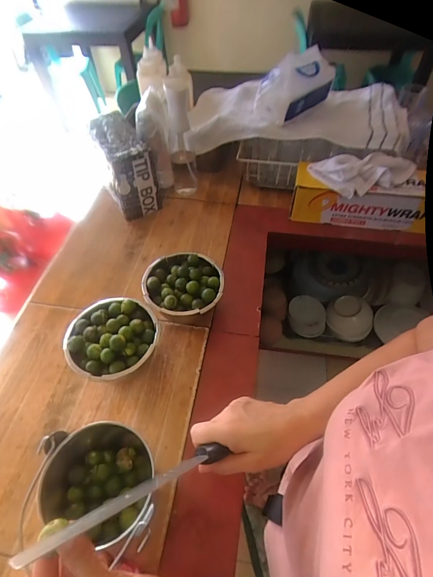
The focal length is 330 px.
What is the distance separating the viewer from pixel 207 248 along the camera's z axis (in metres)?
0.83

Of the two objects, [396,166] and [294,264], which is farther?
[294,264]

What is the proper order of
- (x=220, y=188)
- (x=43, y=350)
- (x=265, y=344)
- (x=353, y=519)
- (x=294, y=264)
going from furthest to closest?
1. (x=294, y=264)
2. (x=265, y=344)
3. (x=220, y=188)
4. (x=43, y=350)
5. (x=353, y=519)

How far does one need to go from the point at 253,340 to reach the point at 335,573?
0.45 metres

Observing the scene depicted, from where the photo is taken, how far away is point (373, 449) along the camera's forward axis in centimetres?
22.8

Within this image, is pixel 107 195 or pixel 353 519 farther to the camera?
pixel 107 195

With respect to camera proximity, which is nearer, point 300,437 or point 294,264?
point 300,437

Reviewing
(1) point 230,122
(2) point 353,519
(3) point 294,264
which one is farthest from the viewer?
(3) point 294,264

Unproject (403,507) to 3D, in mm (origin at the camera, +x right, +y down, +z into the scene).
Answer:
(113, 133, 201)

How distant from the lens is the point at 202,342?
651 mm

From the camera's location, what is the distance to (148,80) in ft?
3.43

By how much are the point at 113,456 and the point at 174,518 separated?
12.7cm

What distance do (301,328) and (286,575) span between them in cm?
100.6

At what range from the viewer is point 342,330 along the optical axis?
4.276 ft

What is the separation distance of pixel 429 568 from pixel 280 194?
0.84 metres

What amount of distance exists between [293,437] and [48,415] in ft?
1.40

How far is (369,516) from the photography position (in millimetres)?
215

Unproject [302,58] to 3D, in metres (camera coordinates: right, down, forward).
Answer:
(0.202, -0.542, 0.783)

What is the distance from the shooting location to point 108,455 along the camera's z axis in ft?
1.58

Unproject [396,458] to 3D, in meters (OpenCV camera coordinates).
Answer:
(0.116, 0.109, 0.214)

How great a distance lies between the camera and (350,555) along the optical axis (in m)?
0.21

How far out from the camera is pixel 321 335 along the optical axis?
52.06 inches

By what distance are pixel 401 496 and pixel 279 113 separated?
0.81m
